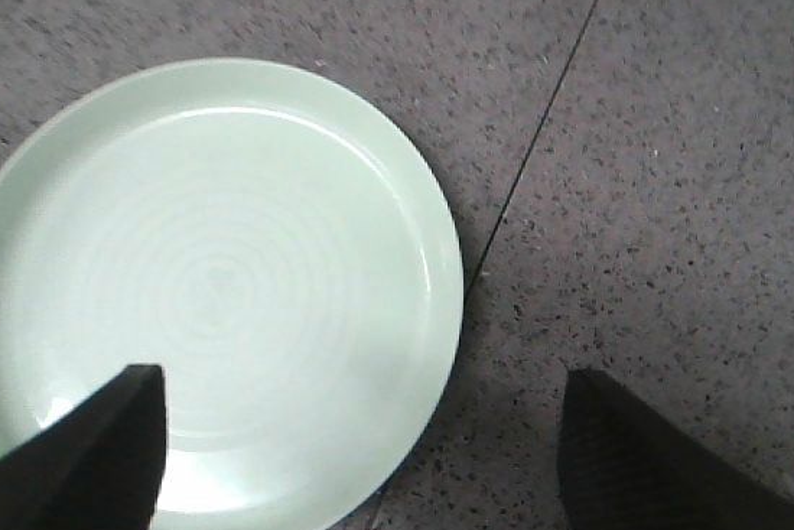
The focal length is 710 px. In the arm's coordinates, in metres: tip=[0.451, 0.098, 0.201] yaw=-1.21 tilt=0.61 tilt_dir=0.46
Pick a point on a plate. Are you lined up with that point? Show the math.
Plate: pixel (220, 220)
Going straight down, the gripper lands at: (383, 413)
Offset right in the picture: about -0.067 m
Offset up in the picture: about 0.074 m
Picture right, in the arm's axes = (cos(yaw), sin(yaw)) = (cos(-1.21), sin(-1.21)) = (0.353, -0.936)
Picture up, in the arm's axes = (-sin(yaw), cos(yaw)) = (0.936, 0.353)
Move = offset right * picture right + offset up * picture up = -0.067 * (0.353, -0.936) + 0.074 * (0.936, 0.353) = (0.046, 0.089) m
Target = tip + move = (0.451, 0.098) + (0.046, 0.089) = (0.497, 0.187) m
Length of the move = sqrt(0.046^2 + 0.089^2) = 0.100 m
Lined up (within 0.02 m)? 0.100 >= 0.02, so no
